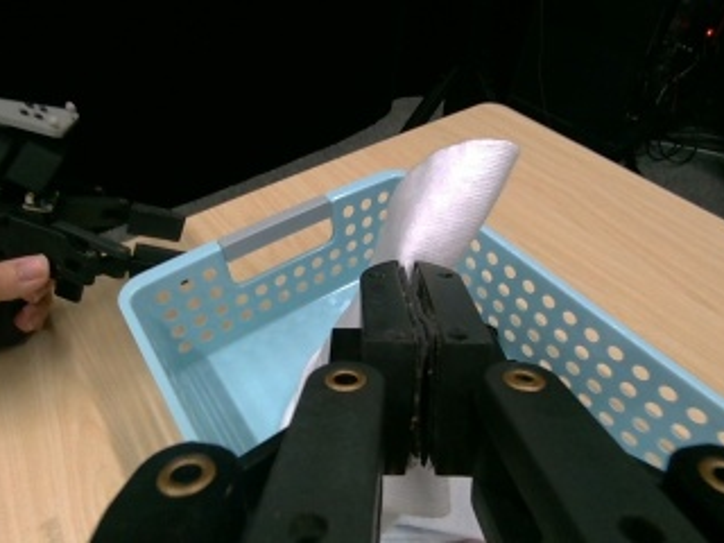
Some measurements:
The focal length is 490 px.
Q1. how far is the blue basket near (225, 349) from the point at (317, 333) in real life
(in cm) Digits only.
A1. 7

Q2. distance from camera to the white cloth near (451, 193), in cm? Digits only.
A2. 12

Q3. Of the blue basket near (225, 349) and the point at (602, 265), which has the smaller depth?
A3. blue basket near (225, 349)

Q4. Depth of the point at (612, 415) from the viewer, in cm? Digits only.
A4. 28

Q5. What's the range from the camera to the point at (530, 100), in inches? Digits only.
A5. 59

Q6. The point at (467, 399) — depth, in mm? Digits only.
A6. 77

